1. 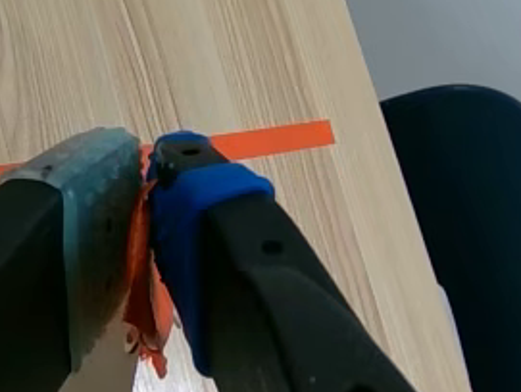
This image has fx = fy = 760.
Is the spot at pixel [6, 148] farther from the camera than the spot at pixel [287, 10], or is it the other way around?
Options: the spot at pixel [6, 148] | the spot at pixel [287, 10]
the spot at pixel [287, 10]
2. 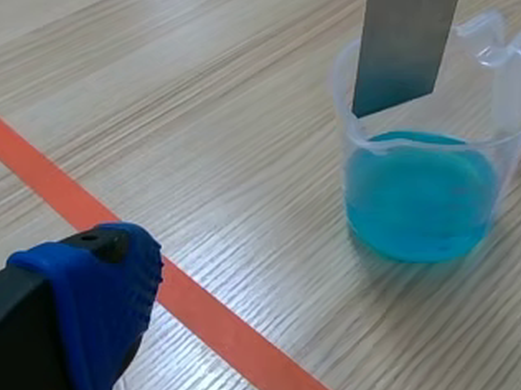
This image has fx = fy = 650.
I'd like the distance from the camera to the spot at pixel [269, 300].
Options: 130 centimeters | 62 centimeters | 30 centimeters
30 centimeters
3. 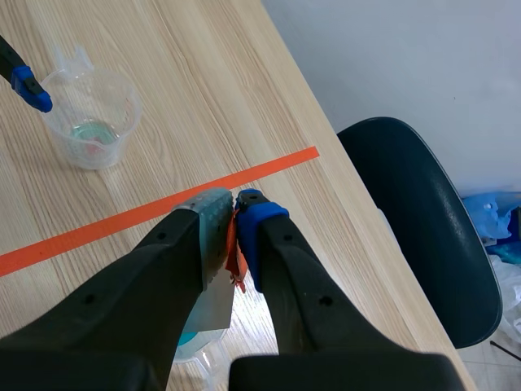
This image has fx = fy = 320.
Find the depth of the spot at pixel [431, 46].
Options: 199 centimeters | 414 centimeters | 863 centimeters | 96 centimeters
96 centimeters
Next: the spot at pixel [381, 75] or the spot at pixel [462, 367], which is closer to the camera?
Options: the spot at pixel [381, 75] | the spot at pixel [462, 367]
the spot at pixel [462, 367]
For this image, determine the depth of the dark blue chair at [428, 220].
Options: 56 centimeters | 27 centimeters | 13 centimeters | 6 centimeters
56 centimeters
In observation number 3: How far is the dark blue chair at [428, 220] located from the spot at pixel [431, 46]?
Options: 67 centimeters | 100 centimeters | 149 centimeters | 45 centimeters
67 centimeters
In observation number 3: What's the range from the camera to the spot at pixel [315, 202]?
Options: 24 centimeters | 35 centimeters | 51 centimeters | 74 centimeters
51 centimeters
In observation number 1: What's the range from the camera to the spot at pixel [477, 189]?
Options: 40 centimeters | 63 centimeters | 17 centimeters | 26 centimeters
63 centimeters
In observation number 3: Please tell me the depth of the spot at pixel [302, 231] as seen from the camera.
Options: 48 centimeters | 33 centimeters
48 centimeters
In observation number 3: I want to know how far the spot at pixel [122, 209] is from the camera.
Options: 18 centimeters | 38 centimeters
38 centimeters
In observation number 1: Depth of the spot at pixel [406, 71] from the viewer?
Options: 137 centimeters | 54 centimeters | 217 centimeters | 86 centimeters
137 centimeters
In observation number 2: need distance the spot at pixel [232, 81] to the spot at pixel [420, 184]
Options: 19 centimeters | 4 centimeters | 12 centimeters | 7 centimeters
19 centimeters
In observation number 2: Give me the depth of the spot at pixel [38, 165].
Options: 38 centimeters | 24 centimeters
38 centimeters
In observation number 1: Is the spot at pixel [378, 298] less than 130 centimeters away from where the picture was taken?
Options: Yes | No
Yes
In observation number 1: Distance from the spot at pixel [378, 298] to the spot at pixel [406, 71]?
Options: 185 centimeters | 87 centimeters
87 centimeters
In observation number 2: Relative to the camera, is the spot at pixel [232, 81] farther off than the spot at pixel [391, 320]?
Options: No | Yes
Yes
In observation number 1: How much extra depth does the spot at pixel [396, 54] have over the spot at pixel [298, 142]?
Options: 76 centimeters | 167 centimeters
76 centimeters
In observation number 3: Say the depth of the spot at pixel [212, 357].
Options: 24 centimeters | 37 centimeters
37 centimeters
